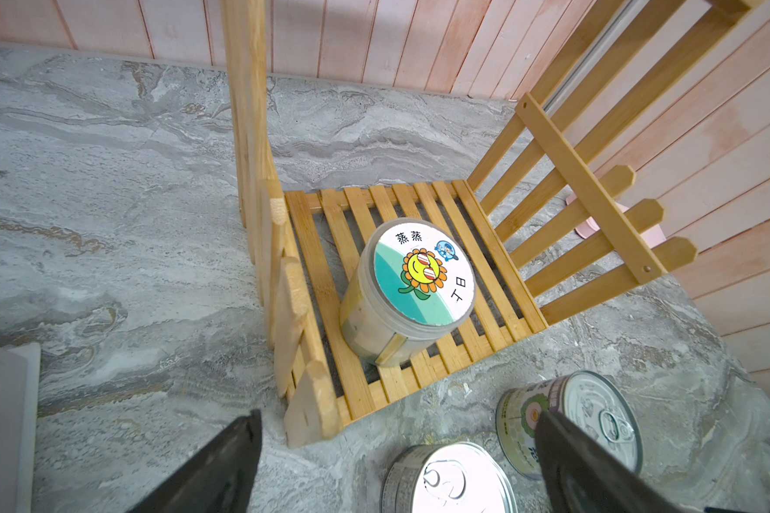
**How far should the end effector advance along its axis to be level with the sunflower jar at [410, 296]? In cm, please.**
about 9.2 cm

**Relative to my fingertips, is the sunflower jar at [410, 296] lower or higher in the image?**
higher

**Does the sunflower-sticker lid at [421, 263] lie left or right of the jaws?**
right

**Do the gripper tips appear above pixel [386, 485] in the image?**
yes

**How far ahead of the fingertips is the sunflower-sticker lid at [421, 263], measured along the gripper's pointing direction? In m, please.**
about 0.113 m

